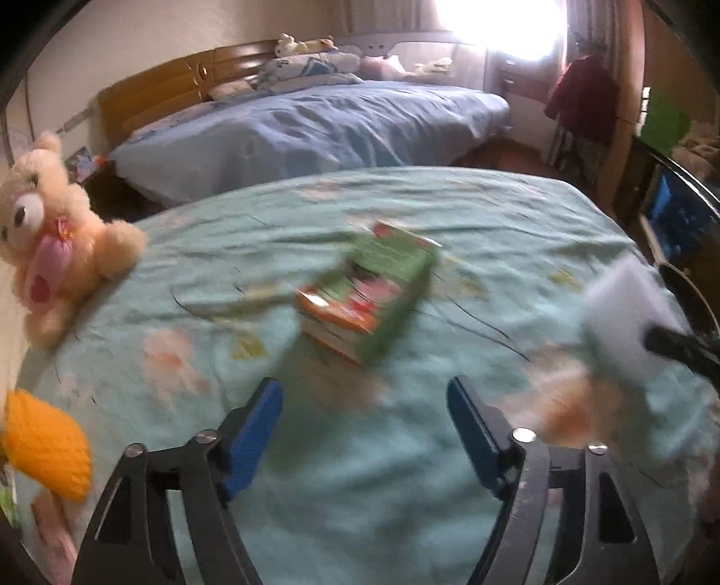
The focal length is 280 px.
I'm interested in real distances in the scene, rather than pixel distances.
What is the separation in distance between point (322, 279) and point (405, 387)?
0.060m

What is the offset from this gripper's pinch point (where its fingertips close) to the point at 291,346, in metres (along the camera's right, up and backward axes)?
(-0.036, 0.016, -0.004)

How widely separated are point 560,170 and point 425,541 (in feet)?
8.693

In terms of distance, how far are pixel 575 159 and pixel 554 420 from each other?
2.570m

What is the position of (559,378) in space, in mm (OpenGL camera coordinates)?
(100, -36, -114)

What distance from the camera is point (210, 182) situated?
337mm

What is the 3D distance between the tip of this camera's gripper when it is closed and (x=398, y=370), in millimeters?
18

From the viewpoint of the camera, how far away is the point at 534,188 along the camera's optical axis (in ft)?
0.846

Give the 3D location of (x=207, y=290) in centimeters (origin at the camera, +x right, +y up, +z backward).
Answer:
(-10.4, 1.2, -16.3)

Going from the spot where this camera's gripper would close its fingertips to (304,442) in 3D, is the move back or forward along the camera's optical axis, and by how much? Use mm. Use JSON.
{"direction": "back", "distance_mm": 27}

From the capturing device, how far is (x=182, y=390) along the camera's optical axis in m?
0.117

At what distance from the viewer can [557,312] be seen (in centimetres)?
14.2

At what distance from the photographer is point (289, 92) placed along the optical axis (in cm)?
117.4

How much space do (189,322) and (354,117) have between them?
39.4 cm

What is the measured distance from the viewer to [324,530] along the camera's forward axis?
79 millimetres

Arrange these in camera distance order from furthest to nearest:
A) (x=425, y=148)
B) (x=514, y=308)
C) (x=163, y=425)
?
(x=425, y=148) > (x=514, y=308) > (x=163, y=425)

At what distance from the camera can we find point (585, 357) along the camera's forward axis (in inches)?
4.71

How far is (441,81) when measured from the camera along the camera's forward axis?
1.365 meters

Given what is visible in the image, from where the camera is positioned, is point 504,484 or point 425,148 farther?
point 425,148

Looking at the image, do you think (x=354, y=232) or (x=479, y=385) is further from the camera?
(x=354, y=232)

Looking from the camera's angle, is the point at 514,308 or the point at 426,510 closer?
the point at 426,510

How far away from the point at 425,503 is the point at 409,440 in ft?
0.092

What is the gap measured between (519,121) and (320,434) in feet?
9.069

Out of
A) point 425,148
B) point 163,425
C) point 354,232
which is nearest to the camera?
point 163,425

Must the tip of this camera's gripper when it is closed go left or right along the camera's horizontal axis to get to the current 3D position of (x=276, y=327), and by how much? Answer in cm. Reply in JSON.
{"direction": "left", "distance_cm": 4.7}

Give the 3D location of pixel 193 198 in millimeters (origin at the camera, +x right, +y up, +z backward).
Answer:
(-283, 182, -369)

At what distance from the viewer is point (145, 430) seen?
3.95 inches
